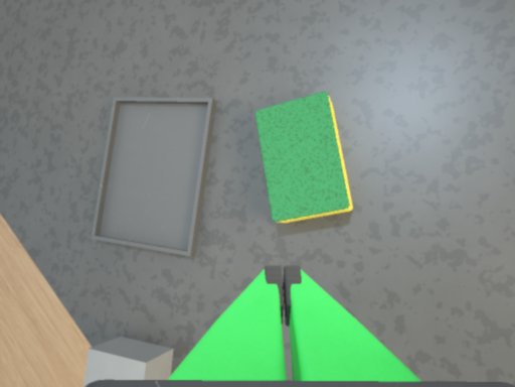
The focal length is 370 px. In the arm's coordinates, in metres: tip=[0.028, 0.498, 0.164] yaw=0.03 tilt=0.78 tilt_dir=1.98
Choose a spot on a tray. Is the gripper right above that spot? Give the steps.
Tray: at (155, 172)
Going straight down, the gripper lands at: (345, 253)
Gap right in the image ≈ -0.206 m
Gap up in the image ≈ 0.083 m
Image right, in the arm's axes = (cos(yaw), sin(yaw)) = (cos(0.03), sin(0.03)) = (1.000, 0.030)
Image up, in the arm's axes = (-sin(yaw), cos(yaw)) = (-0.030, 1.000)
Move = gap right * image right + gap up * image up = -0.206 * (1.000, 0.030) + 0.083 * (-0.030, 1.000) = (-0.208, 0.077) m
Target = tip + move = (0.028, 0.498) + (-0.208, 0.077) = (-0.180, 0.575) m
Length of the move = sqrt((-0.208)^2 + 0.077^2) = 0.222 m
Lined up (within 0.02 m)? 0.222 >= 0.02, so no
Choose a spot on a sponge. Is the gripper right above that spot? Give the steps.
Sponge: at (303, 159)
Going straight down, the gripper lands at: (345, 253)
Gap right in the image ≈ -0.032 m
Gap up in the image ≈ 0.082 m
Image right, in the arm's axes = (cos(yaw), sin(yaw)) = (cos(0.03), sin(0.03)) = (1.000, 0.030)
Image up, in the arm's axes = (-sin(yaw), cos(yaw)) = (-0.030, 1.000)
Move = gap right * image right + gap up * image up = -0.032 * (1.000, 0.030) + 0.082 * (-0.030, 1.000) = (-0.034, 0.081) m
Target = tip + move = (0.028, 0.498) + (-0.034, 0.081) = (-0.006, 0.579) m
Length of the move = sqrt((-0.034)^2 + 0.081^2) = 0.088 m
Lined up (within 0.02 m)? 0.088 >= 0.02, so no
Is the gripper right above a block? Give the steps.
Block: at (128, 361)
Going straight down, the gripper lands at: (345, 253)
Gap right in the image ≈ -0.196 m
Gap up in the image ≈ -0.103 m
Image right, in the arm's axes = (cos(yaw), sin(yaw)) = (cos(0.03), sin(0.03)) = (1.000, 0.030)
Image up, in the arm's axes = (-sin(yaw), cos(yaw)) = (-0.030, 1.000)
Move = gap right * image right + gap up * image up = -0.196 * (1.000, 0.030) + (-0.103) * (-0.030, 1.000) = (-0.193, -0.109) m
Target = tip + move = (0.028, 0.498) + (-0.193, -0.109) = (-0.165, 0.389) m
Length of the move = sqrt((-0.193)^2 + (-0.109)^2) = 0.222 m
Lined up (within 0.02 m)? 0.222 >= 0.02, so no
